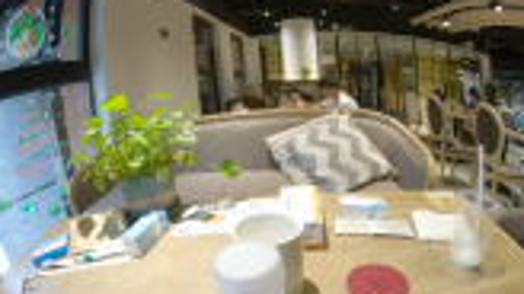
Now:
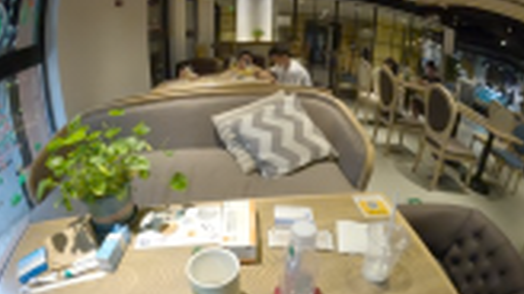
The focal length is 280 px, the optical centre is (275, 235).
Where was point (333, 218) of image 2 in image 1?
[408, 209]
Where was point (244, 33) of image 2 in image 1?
[291, 72]
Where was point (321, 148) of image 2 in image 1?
[379, 165]
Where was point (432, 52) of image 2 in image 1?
[472, 83]
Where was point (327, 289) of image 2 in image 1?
[413, 276]
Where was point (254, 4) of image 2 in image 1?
[297, 43]
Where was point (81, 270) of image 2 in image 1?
[103, 254]
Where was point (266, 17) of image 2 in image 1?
[311, 55]
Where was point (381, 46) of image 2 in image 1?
[424, 81]
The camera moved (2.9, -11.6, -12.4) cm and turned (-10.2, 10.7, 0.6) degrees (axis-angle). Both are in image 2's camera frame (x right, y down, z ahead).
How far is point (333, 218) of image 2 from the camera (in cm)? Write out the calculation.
Match in image 1: (408, 209)
Lens distortion: too large to triangulate
Estimated depth: about 70.8 cm
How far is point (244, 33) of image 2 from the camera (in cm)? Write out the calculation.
Match in image 1: (291, 72)
Lens distortion: too large to triangulate
Estimated depth: about 401.1 cm
